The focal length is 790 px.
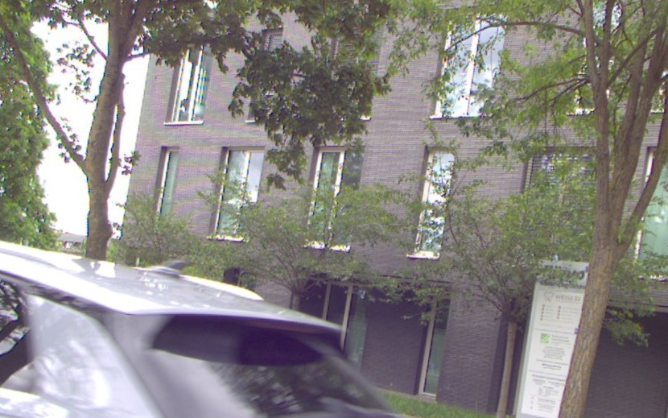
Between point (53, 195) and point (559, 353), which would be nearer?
point (559, 353)

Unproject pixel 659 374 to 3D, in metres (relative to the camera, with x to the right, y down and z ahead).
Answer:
(7.24, 3.55, 17.57)

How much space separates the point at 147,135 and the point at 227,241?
745 centimetres

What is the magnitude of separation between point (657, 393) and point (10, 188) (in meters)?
32.1

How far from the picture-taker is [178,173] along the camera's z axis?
83.6 ft

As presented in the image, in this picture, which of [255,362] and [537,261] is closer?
[255,362]

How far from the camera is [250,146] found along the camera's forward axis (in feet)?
78.5

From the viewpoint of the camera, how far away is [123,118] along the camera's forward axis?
1360 cm

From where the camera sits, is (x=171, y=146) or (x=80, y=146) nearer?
(x=80, y=146)

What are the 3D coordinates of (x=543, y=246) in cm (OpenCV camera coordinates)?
(414, 76, 1588)

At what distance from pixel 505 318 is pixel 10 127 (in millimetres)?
24798

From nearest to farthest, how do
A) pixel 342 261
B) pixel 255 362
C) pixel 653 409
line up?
pixel 255 362, pixel 653 409, pixel 342 261

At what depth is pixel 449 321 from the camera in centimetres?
1914

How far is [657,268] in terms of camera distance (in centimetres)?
1460

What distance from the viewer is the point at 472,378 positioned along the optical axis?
60.7ft

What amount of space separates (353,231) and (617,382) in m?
6.89

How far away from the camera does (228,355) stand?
1.87 metres

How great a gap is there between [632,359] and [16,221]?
89.7ft

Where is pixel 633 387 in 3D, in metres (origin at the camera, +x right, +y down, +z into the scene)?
(6.78, 3.90, 17.81)

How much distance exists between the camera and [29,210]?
3723 centimetres

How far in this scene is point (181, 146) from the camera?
1009 inches

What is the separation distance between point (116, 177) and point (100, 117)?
1521 mm

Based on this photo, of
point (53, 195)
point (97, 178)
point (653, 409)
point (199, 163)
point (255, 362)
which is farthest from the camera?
point (53, 195)
